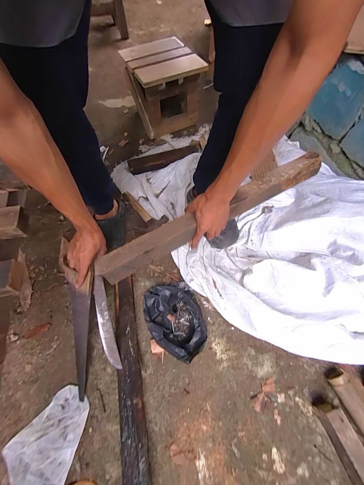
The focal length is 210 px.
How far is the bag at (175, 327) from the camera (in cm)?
60.4
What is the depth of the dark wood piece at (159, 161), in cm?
93.2
